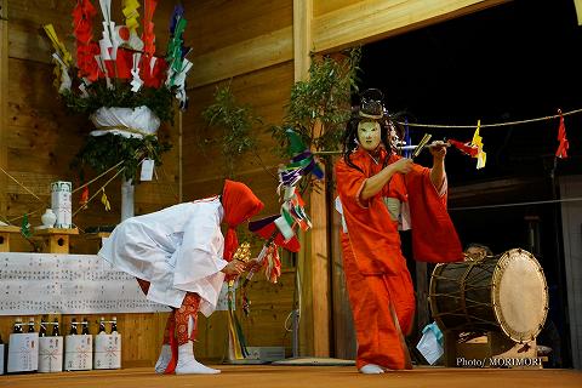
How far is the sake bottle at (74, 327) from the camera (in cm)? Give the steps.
Edge pixels: (75, 317), (72, 335)
Actual span ≈ 11.5 cm
Span in pixels = sqrt((75 - 72)^2 + (335 - 317)^2) = 18 px
Focal length ≈ 850 px
Distance = focal length * actual span / span in pixels = 850 * 11.5 / 18 = 543.1 cm
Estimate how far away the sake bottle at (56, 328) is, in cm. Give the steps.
Edge pixels: (55, 317), (58, 336)
Actual span ≈ 12.4 cm
Span in pixels = sqrt((58 - 55)^2 + (336 - 317)^2) = 19 px
Distance = focal length * actual span / span in pixels = 850 * 12.4 / 19 = 554.7 cm
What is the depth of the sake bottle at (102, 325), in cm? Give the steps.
Edge pixels: (101, 316), (102, 333)
Actual span ≈ 11.6 cm
Span in pixels = sqrt((102 - 101)^2 + (333 - 316)^2) = 17 px
Distance = focal length * actual span / span in pixels = 850 * 11.6 / 17 = 580.0 cm
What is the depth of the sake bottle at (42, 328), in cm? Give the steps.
Edge pixels: (43, 316), (42, 337)
Actual span ≈ 13.2 cm
Span in pixels = sqrt((43 - 42)^2 + (337 - 316)^2) = 21 px
Distance = focal length * actual span / span in pixels = 850 * 13.2 / 21 = 534.3 cm
